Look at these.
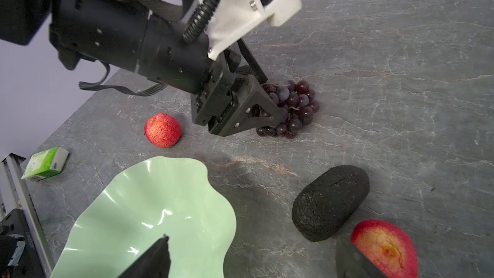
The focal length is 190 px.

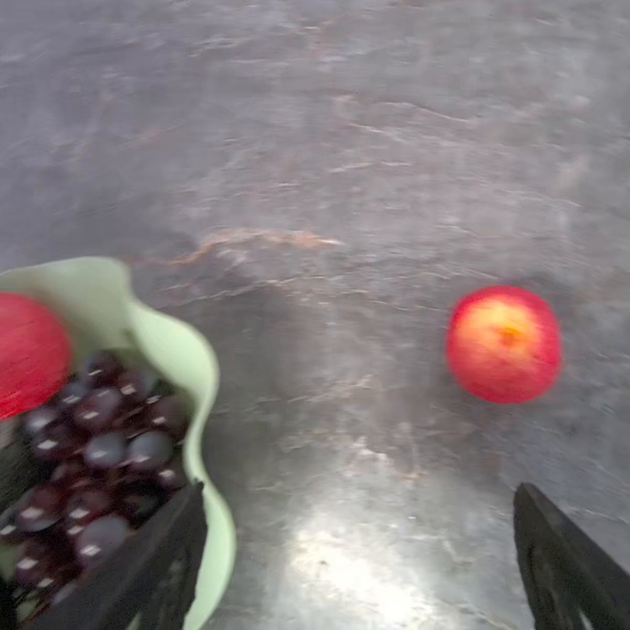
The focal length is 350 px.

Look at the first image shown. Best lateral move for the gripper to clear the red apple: left.
